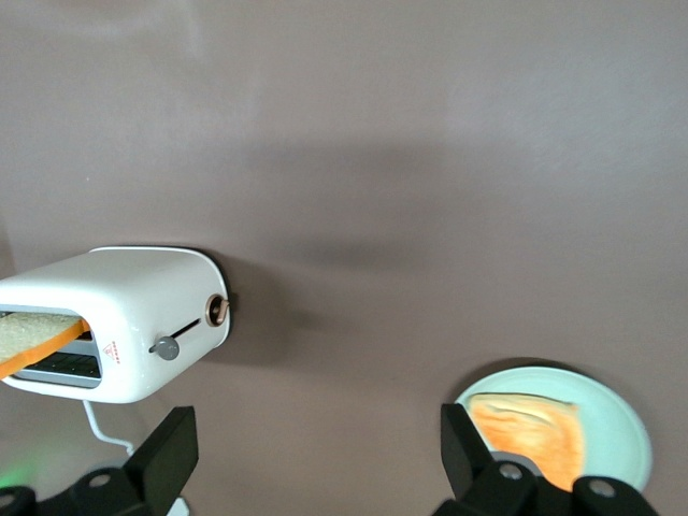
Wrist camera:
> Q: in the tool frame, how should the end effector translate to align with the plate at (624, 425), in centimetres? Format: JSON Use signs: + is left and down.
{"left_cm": -29.1, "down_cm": 15.0}
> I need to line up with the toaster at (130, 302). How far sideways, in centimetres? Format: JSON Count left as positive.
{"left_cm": 20.0}
